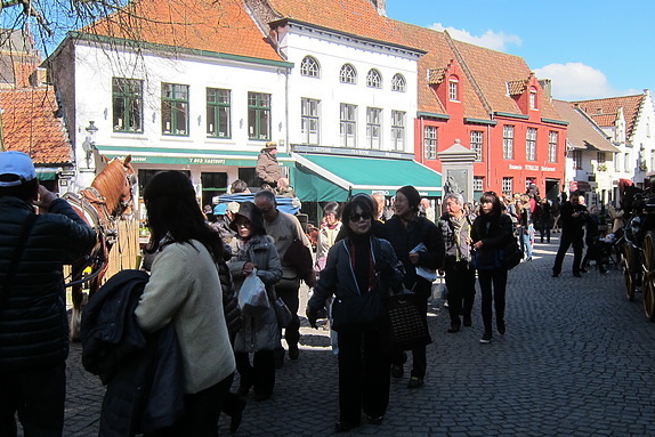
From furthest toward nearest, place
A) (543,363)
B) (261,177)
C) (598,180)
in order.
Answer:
(598,180) > (261,177) > (543,363)

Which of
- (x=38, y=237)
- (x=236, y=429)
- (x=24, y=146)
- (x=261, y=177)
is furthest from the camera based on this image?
(x=24, y=146)

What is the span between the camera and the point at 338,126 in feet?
92.4

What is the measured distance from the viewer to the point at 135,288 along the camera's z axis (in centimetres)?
295

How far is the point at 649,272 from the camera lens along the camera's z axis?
28.7ft

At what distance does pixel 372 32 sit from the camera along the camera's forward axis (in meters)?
30.1

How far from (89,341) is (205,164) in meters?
21.4

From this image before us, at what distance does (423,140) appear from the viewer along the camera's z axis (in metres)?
32.9

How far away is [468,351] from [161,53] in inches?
602

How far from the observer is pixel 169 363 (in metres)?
2.96

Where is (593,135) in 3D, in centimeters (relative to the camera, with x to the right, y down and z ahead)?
(1995, -623, 5194)

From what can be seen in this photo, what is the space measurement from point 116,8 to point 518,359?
294 inches

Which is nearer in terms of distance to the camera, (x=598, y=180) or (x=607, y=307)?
(x=607, y=307)

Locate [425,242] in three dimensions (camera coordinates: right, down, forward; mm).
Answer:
(924, 227, 6570)

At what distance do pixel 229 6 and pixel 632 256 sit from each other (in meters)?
20.6

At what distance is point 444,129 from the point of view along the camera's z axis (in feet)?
112

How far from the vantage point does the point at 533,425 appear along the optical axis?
4971 mm

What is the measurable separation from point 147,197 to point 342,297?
89.8 inches

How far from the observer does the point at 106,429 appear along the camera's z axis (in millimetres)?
2971

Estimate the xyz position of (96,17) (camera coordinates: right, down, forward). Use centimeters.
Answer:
(-344, -299, 1056)

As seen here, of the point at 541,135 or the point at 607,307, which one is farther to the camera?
the point at 541,135

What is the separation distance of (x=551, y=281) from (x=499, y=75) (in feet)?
98.5
